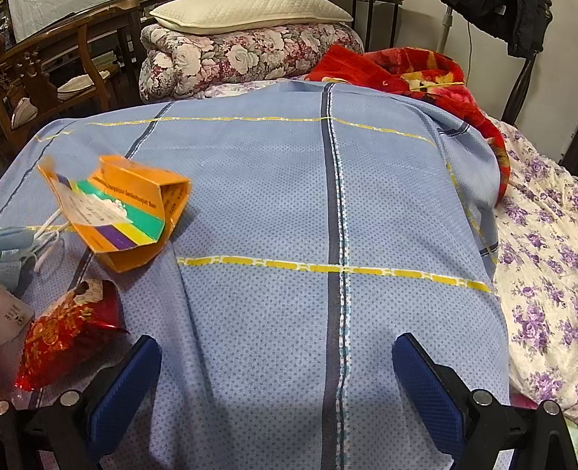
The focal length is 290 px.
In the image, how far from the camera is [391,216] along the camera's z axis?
0.514 feet

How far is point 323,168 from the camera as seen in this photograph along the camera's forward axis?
0.606ft

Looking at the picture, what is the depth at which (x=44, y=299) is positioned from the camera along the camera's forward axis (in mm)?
118

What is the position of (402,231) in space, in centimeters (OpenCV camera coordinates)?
(6.2, -0.3, 14.9)

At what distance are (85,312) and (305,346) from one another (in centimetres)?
9.3

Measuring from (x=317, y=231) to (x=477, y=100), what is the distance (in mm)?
1233

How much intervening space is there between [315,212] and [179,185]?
0.076m

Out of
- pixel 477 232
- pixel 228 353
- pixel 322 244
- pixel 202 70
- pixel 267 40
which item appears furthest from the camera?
pixel 267 40

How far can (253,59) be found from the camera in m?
0.753

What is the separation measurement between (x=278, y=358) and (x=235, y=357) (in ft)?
0.055

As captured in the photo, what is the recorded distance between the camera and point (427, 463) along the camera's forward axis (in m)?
0.073

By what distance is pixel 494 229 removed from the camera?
277 mm

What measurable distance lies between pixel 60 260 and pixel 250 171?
13.8 cm

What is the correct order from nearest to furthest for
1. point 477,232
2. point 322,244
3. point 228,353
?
point 228,353, point 322,244, point 477,232

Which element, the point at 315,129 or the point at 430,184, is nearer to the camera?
the point at 430,184

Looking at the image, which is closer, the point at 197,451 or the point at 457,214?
the point at 197,451

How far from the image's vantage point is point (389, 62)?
0.705m

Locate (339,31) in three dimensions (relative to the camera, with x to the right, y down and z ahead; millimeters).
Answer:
(199, -786, 891)

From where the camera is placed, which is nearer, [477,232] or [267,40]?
[477,232]

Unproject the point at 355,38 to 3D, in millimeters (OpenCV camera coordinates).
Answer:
(273, -796, 938)

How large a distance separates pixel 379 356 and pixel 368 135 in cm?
17.4

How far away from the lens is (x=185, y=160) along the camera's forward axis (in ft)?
0.638

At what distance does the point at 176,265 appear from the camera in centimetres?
13.1
